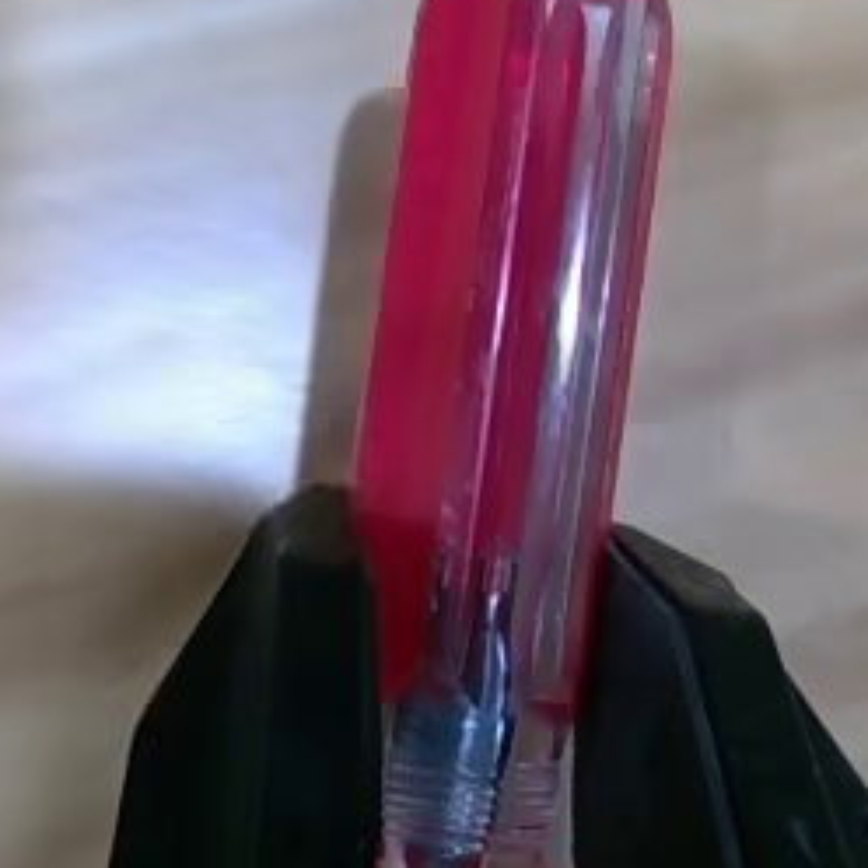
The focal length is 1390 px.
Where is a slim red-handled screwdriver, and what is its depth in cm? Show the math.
Location: (509, 239)
Opposite edges: (363, 430), (616, 465)
Size in pixels = sqrt((616 - 363)**2 + (465 - 430)**2) = 255 px
Physical size ~ 2.2 cm
Depth = focal length * physical size / size in pixels = 1390 * 2.2 / 255 = 12.0 cm
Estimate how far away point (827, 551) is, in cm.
14.9
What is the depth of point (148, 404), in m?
0.14
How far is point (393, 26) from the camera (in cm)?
15.0
